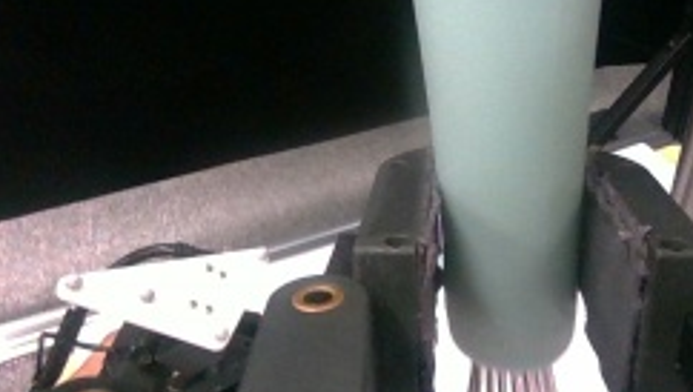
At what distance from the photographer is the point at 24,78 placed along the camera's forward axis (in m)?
1.174

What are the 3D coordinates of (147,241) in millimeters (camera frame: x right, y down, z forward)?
(-443, 103, 1514)

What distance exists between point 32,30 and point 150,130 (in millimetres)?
269

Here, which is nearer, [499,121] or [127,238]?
[499,121]

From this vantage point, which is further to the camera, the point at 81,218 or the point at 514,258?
the point at 81,218

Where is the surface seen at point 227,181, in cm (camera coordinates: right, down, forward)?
(-28.4, -3.7, 160.9)

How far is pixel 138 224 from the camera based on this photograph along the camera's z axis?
1565mm

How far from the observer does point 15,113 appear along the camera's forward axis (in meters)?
1.209

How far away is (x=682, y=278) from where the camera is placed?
67 millimetres

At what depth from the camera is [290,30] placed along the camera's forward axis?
1240mm

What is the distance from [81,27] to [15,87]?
163 millimetres

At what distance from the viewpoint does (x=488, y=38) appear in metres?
0.073

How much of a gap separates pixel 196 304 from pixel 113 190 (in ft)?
3.754

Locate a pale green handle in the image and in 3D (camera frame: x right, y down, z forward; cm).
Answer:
[505,47], at (1.9, -1.8, 7.3)

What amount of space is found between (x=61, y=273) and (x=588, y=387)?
134.5 centimetres

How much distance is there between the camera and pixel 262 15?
3.955ft

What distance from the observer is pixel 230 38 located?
121.9 cm

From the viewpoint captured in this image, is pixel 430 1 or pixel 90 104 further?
pixel 90 104
